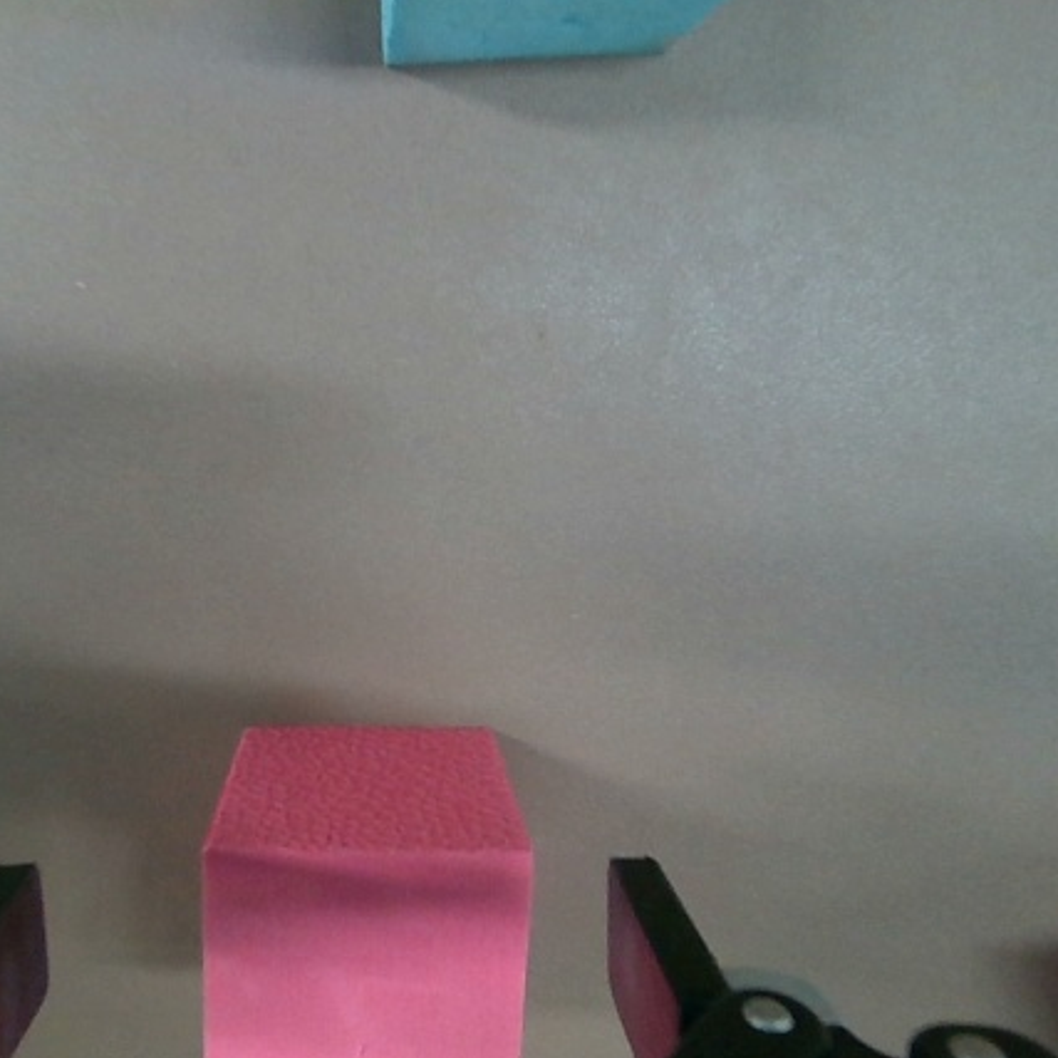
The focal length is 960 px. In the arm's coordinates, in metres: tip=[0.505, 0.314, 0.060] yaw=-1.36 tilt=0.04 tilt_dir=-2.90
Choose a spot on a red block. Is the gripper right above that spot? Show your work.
Red block: at (367, 920)
Spot straight below the gripper: (329, 869)
Error right in the image ~ 0.006 m
Error up in the image ~ -0.009 m
Image right, in the arm's axes = (cos(yaw), sin(yaw)) = (cos(-1.36), sin(-1.36)) = (0.209, -0.978)
Image up, in the arm's axes = (-sin(yaw), cos(yaw)) = (0.978, 0.209)
Move = error right * image right + error up * image up = 0.006 * (0.209, -0.978) + (-0.009) * (0.978, 0.209) = (-0.008, -0.008) m
Goal = tip + move = (0.505, 0.314) + (-0.008, -0.008) = (0.497, 0.306) m
Length of the move = sqrt((-0.008)**2 + (-0.008)**2) = 0.011 m
Lined up (within 0.02 m)? 0.011 < 0.02, so yes
